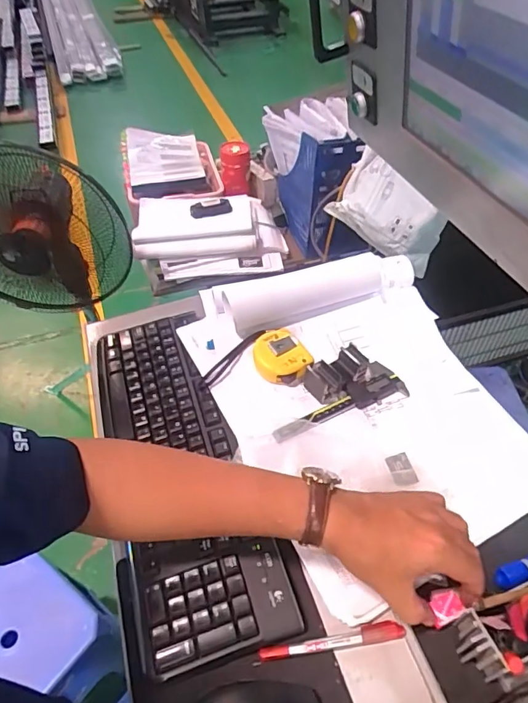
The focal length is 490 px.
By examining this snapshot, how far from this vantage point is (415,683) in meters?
0.431

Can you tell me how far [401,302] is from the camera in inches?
28.73

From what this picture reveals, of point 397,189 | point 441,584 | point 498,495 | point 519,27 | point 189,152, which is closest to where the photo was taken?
point 519,27

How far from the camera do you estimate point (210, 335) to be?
68.1cm

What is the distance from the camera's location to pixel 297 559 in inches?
19.43

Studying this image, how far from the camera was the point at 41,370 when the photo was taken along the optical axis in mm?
2236

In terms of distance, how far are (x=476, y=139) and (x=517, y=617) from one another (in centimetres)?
42.4

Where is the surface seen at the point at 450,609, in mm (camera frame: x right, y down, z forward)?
(171, 237, 453)

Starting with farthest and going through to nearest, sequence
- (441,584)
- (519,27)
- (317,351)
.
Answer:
(317,351) > (441,584) > (519,27)

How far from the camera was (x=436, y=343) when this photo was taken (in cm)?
67.5

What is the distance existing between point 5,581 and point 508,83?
1114 mm

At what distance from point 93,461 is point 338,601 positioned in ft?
0.867

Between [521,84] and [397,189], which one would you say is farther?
[397,189]

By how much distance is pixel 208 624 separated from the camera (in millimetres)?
449

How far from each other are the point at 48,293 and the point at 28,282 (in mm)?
58

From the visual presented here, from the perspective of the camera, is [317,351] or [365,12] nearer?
[365,12]

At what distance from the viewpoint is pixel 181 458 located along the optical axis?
1.484 ft

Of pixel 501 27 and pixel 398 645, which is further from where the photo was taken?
pixel 398 645

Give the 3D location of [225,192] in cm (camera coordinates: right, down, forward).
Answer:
(-11.8, -48.7, 151.2)

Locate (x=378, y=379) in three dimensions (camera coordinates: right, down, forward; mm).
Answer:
(144, 35, 620)

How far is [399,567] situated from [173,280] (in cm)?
98.9

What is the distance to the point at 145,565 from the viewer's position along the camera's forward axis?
1.628ft

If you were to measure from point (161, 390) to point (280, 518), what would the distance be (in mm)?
267
